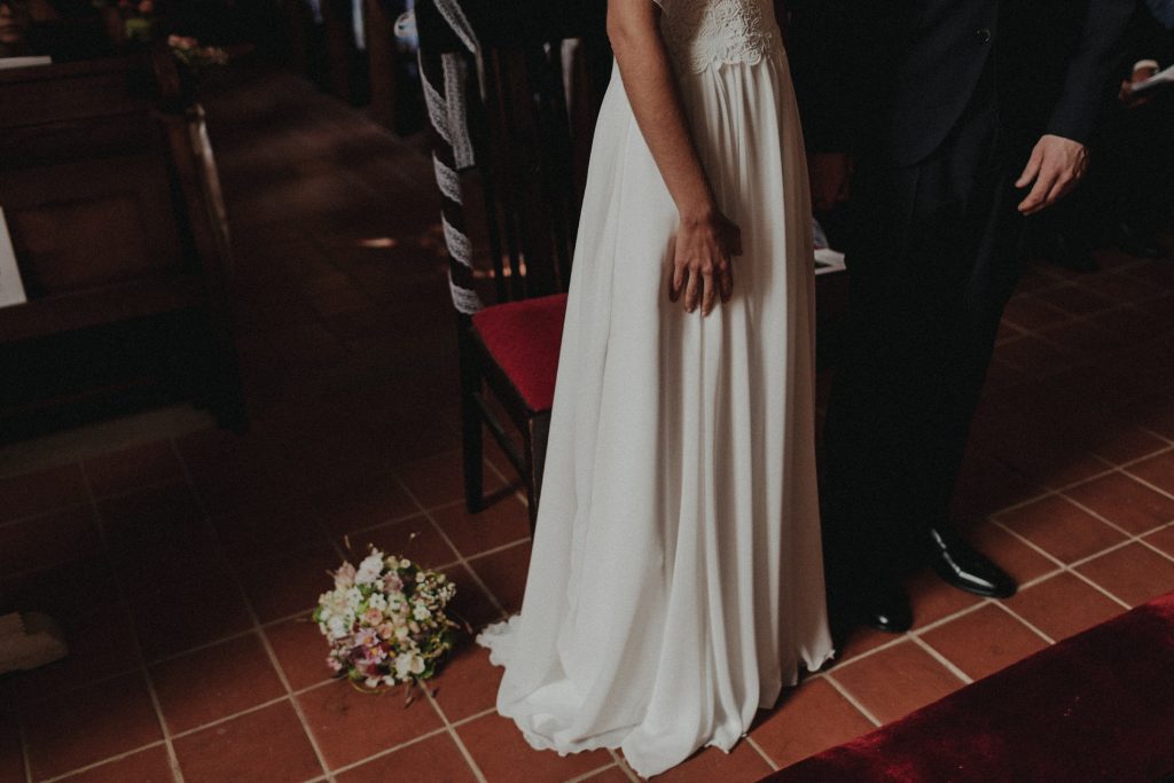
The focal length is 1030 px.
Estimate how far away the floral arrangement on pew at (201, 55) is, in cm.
436.3
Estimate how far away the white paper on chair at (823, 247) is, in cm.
342.0
